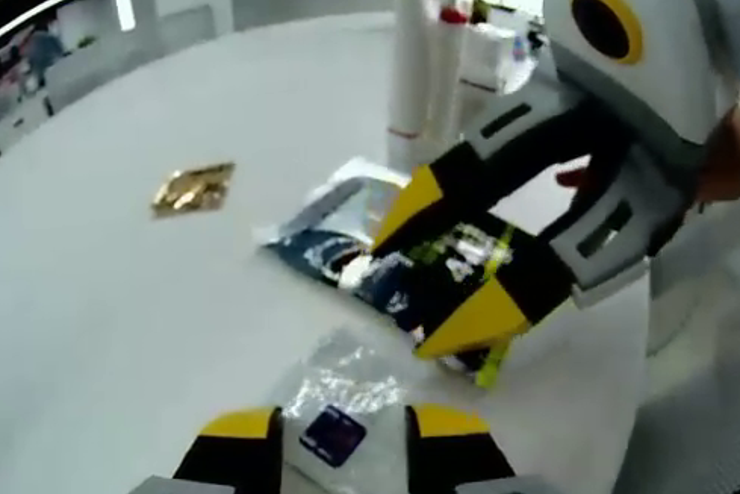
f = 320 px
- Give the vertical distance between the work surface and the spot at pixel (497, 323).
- Roughly 5.0 cm
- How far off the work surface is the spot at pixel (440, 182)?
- Roughly 6.3 cm
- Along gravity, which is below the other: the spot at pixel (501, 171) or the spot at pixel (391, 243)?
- The spot at pixel (391, 243)
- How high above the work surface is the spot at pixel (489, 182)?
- Roughly 7.2 cm
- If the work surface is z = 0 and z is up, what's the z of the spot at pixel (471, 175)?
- Roughly 7.1 cm
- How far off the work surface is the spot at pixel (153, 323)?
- Roughly 0.0 cm
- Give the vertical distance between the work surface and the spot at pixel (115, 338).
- Roughly 0.0 cm
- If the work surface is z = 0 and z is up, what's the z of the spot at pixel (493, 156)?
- Roughly 8.0 cm
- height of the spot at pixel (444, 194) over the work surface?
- Roughly 6.1 cm
